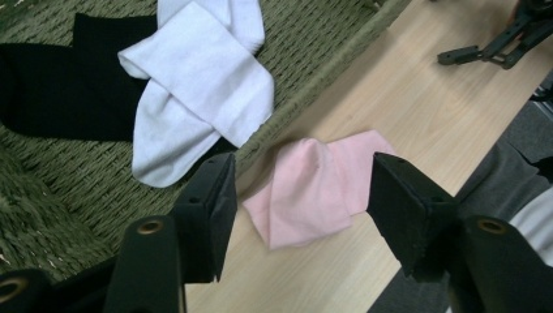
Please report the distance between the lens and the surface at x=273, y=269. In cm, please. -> 27.8 cm, roughly.
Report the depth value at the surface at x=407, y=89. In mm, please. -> It's roughly 330 mm from the lens.
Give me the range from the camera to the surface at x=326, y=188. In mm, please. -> It's roughly 274 mm from the lens.
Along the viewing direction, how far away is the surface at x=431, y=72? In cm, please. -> I'd say 33.8 cm.
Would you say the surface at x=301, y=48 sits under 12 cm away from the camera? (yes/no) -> No
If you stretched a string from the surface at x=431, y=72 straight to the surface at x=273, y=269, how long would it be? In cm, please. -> About 29.1 cm, straight-line.
